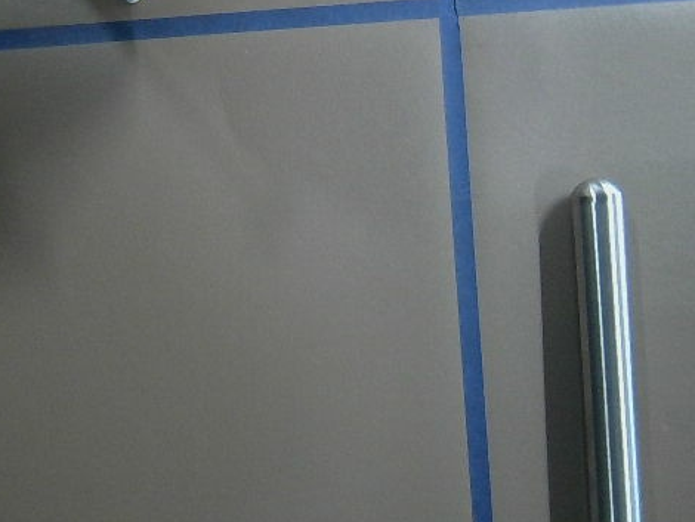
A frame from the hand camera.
Operator: Tell me the distance from the viewpoint to point (213, 92). Measure in meters. Answer in JSON.
Robot: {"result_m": 0.332}
Operator: depth from camera for point (206, 444)
Measure in meters. Answer in JSON.
Robot: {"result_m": 0.335}
Operator: camera to point (635, 419) distance pls
Measure in meters. Answer in JSON.
Robot: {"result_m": 0.331}
